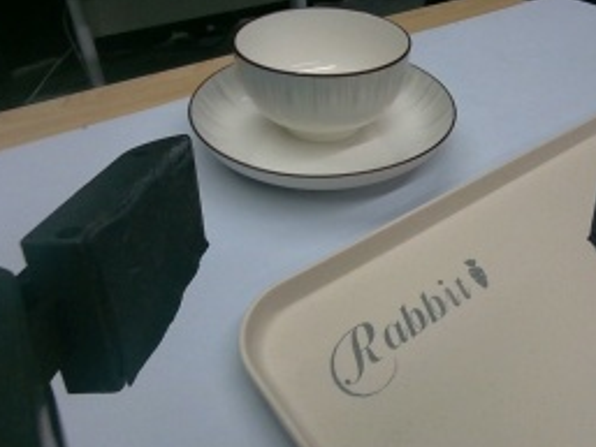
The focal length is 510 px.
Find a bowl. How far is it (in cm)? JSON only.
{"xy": [321, 56], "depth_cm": 38.6}
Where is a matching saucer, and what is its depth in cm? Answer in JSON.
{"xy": [395, 147], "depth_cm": 35.2}
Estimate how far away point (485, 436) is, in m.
0.197
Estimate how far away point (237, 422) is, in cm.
19.9
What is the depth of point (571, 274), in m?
0.268
